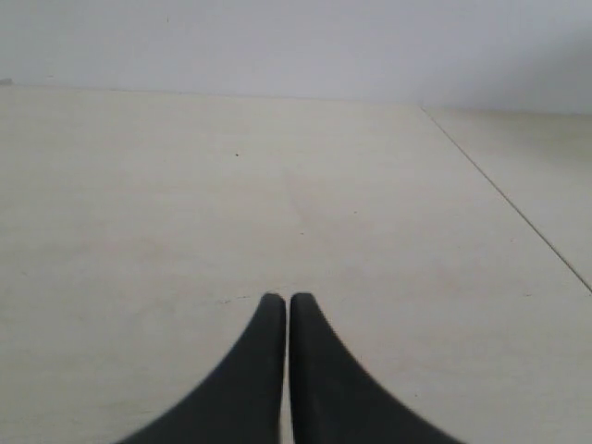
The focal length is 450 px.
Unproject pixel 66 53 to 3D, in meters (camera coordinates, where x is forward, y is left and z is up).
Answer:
(0.576, 0.286, 0.188)

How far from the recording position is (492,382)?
0.30 m

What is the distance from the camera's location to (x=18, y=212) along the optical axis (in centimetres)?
38.8

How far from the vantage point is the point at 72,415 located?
254 millimetres

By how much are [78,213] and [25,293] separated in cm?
9.4

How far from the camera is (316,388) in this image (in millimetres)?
74

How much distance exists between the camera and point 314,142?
549 mm

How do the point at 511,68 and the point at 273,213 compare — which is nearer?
the point at 273,213

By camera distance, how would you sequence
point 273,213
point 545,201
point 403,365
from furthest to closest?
point 545,201
point 273,213
point 403,365

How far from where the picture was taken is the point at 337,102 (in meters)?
0.66

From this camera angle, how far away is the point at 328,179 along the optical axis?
48.4 centimetres

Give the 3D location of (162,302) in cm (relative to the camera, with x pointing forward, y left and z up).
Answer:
(32.5, 9.4, -7.0)

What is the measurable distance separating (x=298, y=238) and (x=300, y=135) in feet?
0.65

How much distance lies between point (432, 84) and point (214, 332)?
50.0 centimetres

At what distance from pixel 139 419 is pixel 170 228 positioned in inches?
6.61

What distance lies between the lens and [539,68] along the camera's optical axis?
66.0 centimetres

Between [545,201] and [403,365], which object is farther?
[545,201]

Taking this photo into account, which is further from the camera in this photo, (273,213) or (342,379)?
(273,213)

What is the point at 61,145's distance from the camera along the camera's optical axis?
1.581 feet

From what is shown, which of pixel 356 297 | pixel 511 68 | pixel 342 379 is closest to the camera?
pixel 342 379

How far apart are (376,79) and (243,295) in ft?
1.37

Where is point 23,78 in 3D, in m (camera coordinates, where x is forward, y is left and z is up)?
(0.591, 0.348, 0.160)
